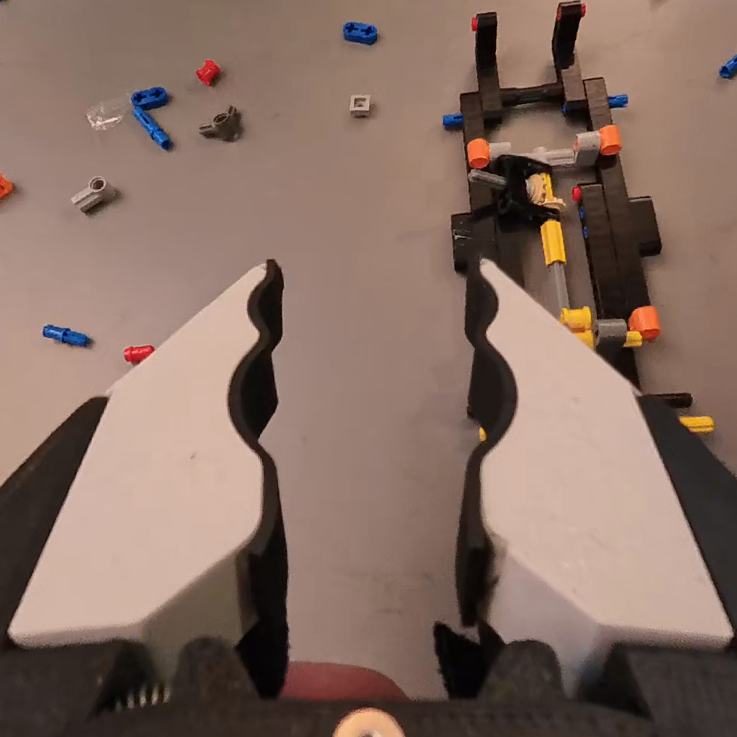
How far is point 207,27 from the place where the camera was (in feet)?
0.886

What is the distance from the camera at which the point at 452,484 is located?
20.2 centimetres

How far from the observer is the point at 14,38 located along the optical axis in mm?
277

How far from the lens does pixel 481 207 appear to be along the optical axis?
22.2 cm

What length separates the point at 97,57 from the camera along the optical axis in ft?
0.884

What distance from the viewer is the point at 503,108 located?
243mm

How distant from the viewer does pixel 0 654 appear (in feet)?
0.204

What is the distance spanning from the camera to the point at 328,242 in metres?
0.232
